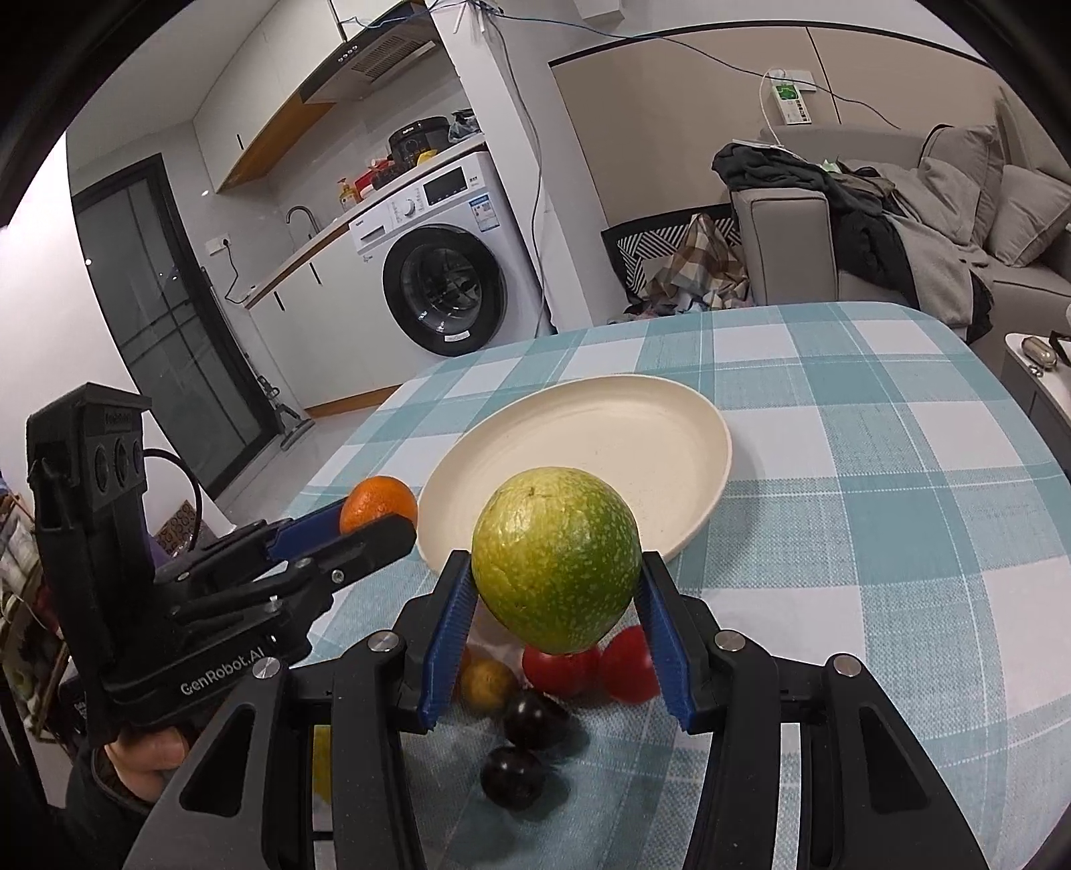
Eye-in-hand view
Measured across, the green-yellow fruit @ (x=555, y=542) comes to 0.05 m.
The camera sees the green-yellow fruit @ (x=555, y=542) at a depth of 0.09 m.
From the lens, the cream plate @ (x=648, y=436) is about 0.27 m away.
